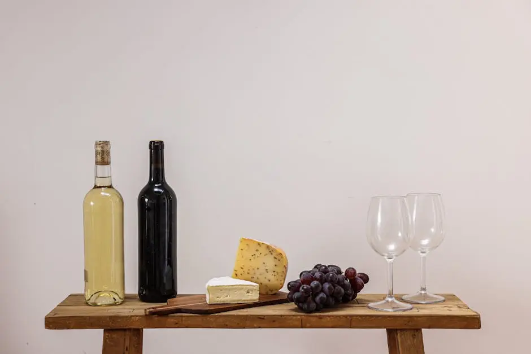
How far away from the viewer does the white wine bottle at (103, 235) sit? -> 1.60 m
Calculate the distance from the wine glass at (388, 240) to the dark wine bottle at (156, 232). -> 0.43 m
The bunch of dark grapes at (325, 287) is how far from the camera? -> 1.54 m
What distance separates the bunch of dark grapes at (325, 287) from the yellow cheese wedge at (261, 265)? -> 0.16 m
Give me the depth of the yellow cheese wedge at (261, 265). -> 1.64 m
